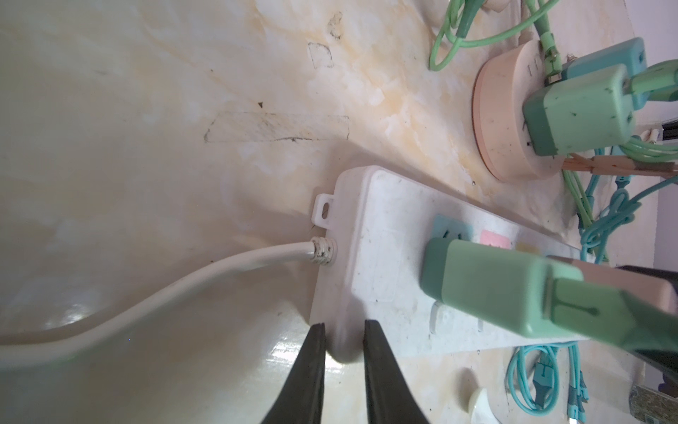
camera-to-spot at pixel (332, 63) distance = 0.124m
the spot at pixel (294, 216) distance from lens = 0.113m
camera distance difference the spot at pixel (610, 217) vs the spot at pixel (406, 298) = 0.082m
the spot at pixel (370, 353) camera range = 0.075m
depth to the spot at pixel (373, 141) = 0.137m
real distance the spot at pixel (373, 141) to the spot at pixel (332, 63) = 0.044m
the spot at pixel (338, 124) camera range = 0.126m
